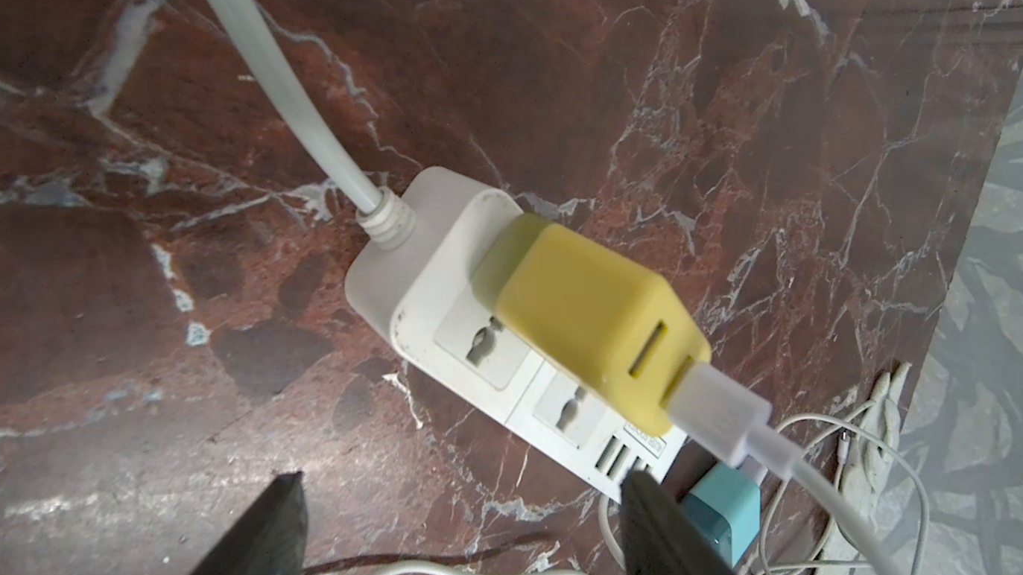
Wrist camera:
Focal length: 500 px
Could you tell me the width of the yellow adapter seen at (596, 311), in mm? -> about 26mm
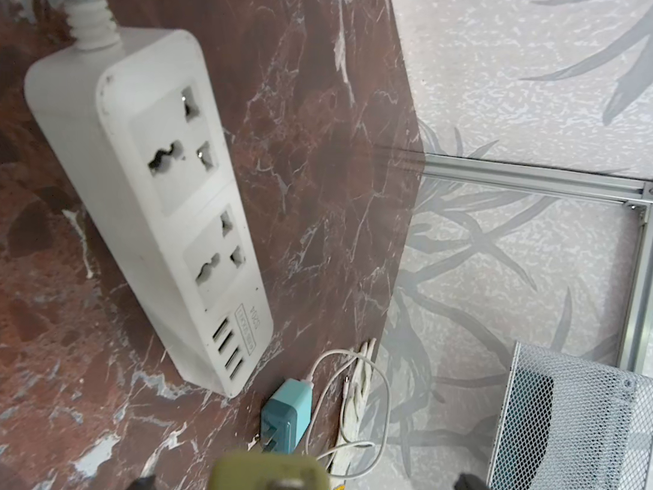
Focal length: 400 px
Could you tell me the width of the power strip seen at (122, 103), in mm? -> about 56mm
